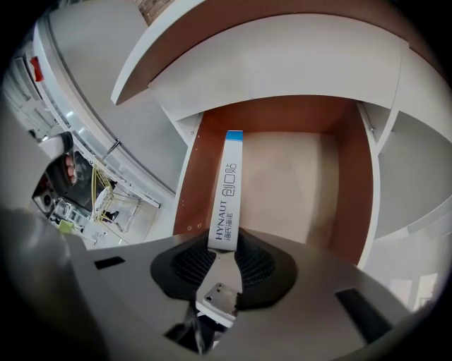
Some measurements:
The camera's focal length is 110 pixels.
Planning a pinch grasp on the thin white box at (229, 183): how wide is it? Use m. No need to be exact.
0.02 m
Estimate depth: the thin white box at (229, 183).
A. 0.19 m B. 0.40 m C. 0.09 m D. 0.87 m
C.
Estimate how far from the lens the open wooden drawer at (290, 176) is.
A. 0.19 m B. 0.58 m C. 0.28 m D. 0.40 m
A.
